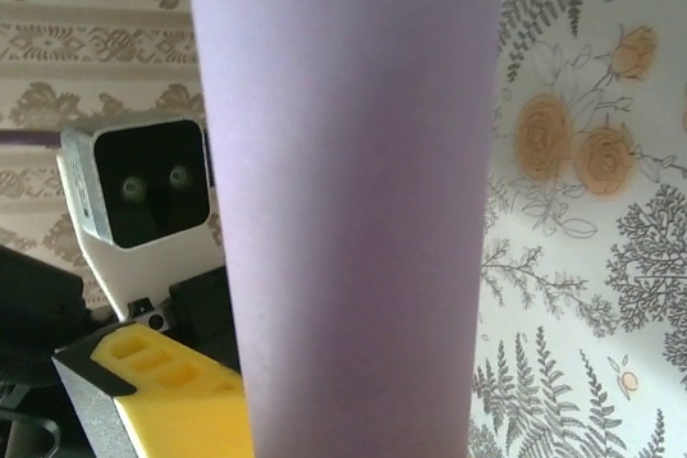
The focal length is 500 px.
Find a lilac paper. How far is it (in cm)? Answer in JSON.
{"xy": [348, 94], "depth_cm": 4.7}
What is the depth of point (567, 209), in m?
0.225
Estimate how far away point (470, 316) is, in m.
0.061
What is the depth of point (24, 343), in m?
0.210
